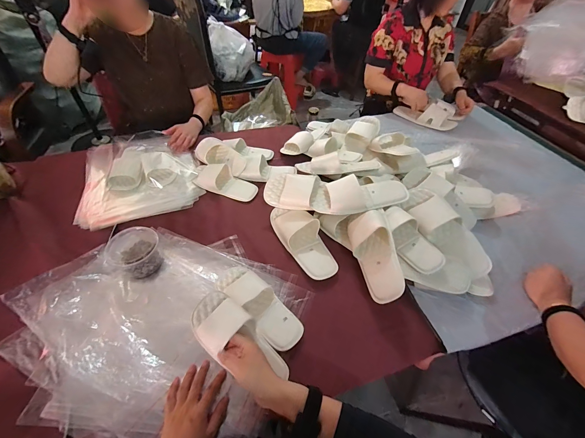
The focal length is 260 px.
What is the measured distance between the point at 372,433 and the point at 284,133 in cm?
100.6

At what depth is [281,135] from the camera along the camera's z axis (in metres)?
1.098

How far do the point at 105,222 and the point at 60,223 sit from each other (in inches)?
4.30

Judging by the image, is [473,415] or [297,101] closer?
[473,415]

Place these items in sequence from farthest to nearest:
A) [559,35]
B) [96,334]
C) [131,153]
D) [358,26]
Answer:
[358,26] → [559,35] → [131,153] → [96,334]

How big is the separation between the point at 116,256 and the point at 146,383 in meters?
0.309

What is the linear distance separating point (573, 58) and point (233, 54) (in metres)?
1.729

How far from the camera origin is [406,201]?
0.718 m

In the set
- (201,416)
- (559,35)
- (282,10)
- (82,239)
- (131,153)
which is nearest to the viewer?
(201,416)

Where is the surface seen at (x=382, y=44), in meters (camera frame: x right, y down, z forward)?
(0.382, -0.745, 1.120)

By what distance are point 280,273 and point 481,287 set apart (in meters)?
0.477

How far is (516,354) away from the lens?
608 mm

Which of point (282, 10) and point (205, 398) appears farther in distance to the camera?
point (282, 10)

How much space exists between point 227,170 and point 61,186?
0.495 m

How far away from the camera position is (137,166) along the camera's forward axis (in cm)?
85.0

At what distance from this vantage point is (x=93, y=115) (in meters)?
1.858

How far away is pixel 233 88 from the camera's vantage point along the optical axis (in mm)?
1869

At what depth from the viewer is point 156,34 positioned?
98.0cm

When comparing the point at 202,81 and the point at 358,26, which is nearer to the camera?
the point at 202,81

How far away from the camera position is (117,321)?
1.809 ft

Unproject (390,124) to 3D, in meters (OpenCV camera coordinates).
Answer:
(0.414, -0.401, 1.119)

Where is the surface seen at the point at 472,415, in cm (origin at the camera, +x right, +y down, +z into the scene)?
(63.3, 69.1, 92.7)

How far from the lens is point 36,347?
516mm
